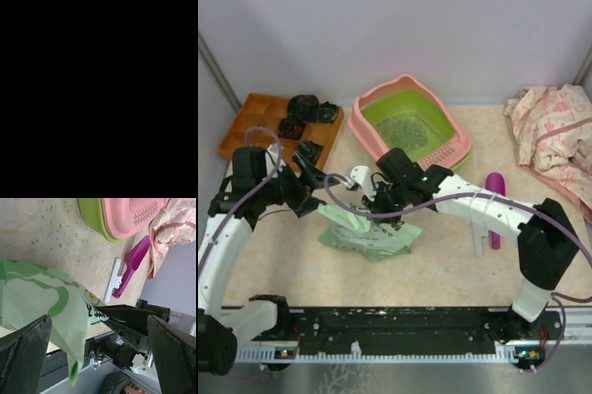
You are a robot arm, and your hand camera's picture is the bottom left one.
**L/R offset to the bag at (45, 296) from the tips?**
5.7 centimetres left

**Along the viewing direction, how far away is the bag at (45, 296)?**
19.1 centimetres

